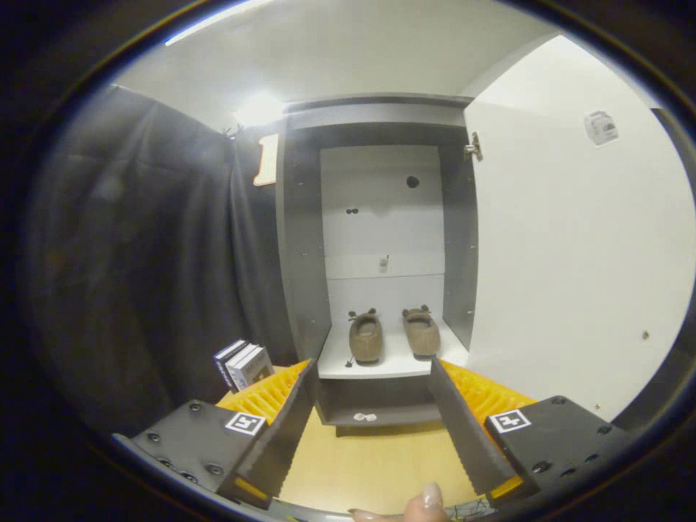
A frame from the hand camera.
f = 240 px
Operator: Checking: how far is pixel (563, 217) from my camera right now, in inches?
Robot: 6.7 in
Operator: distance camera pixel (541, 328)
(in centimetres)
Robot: 21.1 cm
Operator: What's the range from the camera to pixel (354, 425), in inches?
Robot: 17.9 in
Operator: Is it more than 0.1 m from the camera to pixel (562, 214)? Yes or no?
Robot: Yes
